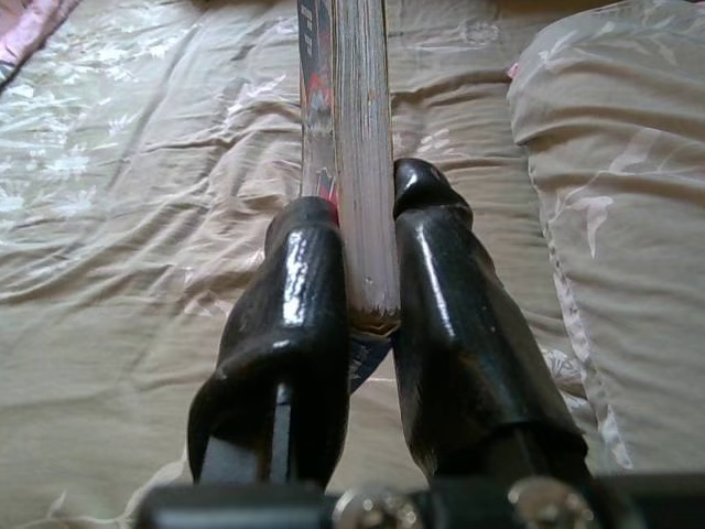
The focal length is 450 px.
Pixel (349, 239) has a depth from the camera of 8cm.
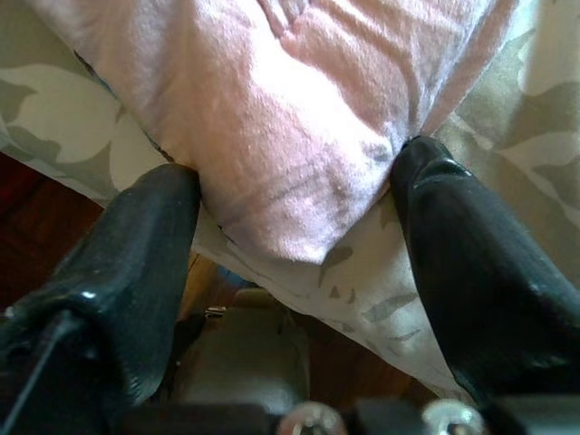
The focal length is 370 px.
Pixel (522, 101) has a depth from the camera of 9cm.
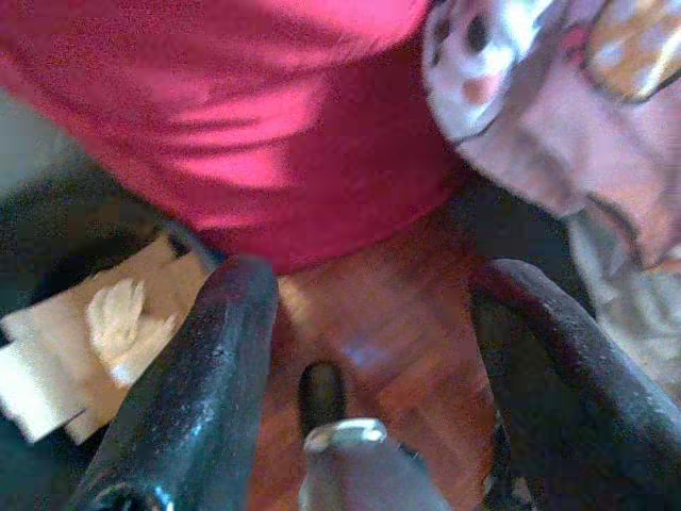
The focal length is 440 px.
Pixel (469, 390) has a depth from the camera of 66cm.
